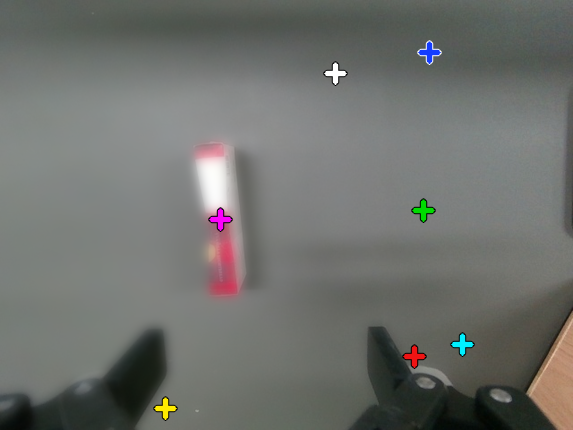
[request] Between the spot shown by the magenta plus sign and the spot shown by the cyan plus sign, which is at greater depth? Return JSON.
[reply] {"value": "spot shown by the cyan plus sign"}
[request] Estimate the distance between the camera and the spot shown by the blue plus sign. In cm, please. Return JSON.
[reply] {"value_cm": 49.4}
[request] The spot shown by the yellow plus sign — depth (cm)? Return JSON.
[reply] {"value_cm": 61.0}
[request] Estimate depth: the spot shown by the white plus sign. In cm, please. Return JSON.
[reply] {"value_cm": 50.0}
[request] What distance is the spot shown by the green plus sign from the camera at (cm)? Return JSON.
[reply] {"value_cm": 53.5}
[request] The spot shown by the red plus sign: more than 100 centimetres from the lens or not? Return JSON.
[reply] {"value": false}
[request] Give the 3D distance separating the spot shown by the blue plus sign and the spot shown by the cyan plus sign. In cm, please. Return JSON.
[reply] {"value_cm": 46.6}
